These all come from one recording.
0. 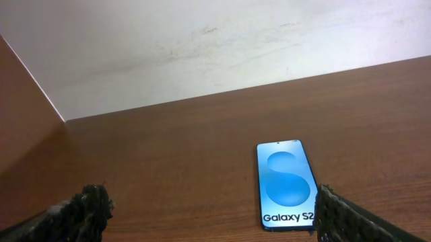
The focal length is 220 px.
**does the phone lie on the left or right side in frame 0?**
right

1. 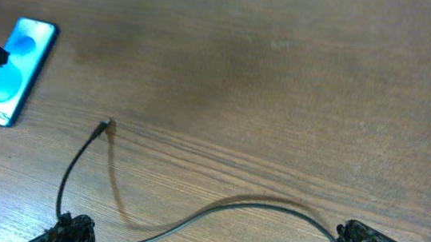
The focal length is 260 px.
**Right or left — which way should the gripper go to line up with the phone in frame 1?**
left

